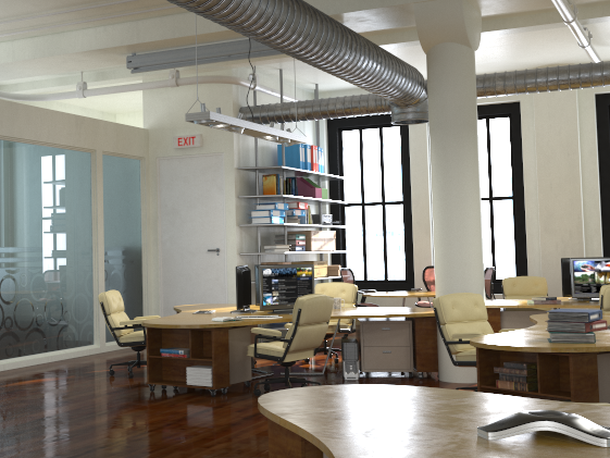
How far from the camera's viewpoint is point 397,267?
78.9 feet

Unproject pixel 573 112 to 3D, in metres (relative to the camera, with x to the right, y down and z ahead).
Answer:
(4.33, -1.93, 16.77)

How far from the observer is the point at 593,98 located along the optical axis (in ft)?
55.4

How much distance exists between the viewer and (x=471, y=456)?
11.5ft

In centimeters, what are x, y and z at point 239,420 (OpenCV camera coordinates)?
(-58, 166, 845)

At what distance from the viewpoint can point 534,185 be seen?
1719cm

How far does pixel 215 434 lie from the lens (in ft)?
25.6

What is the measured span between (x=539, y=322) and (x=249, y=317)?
2913 mm

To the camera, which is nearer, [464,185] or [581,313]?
[581,313]

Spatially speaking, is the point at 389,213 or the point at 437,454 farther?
the point at 389,213

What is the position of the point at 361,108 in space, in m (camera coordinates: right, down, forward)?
(0.81, -1.80, 14.64)

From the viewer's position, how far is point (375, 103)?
1455 cm

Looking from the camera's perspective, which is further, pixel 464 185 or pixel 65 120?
pixel 65 120

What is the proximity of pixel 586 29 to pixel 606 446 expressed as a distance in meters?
11.4

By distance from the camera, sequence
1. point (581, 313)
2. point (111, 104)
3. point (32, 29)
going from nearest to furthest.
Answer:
1. point (581, 313)
2. point (32, 29)
3. point (111, 104)

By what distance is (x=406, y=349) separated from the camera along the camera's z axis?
37.1 ft

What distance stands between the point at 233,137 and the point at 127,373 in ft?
15.8

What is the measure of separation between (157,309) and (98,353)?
173 cm

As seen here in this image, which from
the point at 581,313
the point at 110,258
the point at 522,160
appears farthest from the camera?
the point at 522,160

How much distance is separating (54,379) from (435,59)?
569 cm

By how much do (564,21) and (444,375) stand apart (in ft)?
14.2

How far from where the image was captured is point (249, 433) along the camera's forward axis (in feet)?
25.8

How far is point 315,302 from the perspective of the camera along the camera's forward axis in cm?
971
